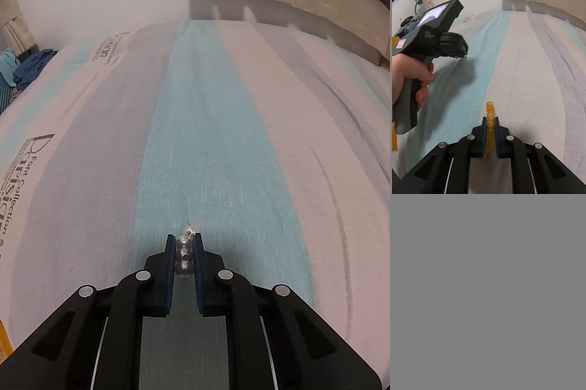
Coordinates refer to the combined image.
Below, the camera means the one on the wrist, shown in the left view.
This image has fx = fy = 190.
Question: How far is the soft striped bed sheet at pixel 244,126 from where the picture was taken? Use m. Tell me briefly.
Answer: Estimated at 0.207 meters.

Question: From this vantage point, how far off is the point at 65,258? Use m. Tell me briefly.
Answer: Looks like 0.128 meters.

Question: In this picture, how far from the camera is the point at 334,218? Use m. Tell me briefly.
Answer: Looks like 0.142 meters.

Question: Tell me how far into the scene the point at 221,152 sits, measured from the camera. Use m. Tell me briefly.
Answer: It's about 0.186 meters away.

Question: between the point at 196,53 and the point at 197,133 which is further from camera
Tell me briefly.
Answer: The more distant is the point at 196,53.

Question: i need the depth for the point at 332,196
Use m. Tell me briefly.
Answer: Roughly 0.154 meters.

Question: Give me the depth of the point at 143,285. Use m. Tell me briefly.
Answer: I'd say 0.070 meters.

